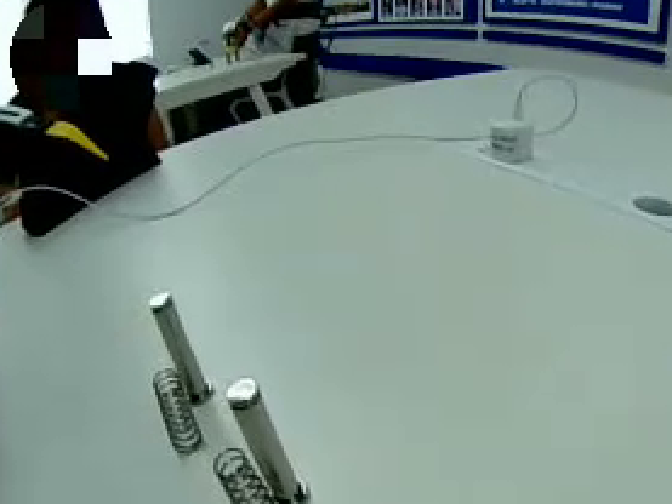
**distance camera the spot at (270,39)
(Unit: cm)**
The camera is 267.7 cm from the spot at (270,39).

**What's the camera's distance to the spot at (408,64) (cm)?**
352.3 cm or so.

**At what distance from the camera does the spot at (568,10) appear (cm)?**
I'd estimate 217.5 cm.

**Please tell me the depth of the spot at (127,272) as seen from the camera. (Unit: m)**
It's roughly 0.418 m from the lens.

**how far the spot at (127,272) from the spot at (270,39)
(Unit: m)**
I get 2.557 m.

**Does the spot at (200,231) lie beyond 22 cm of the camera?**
yes

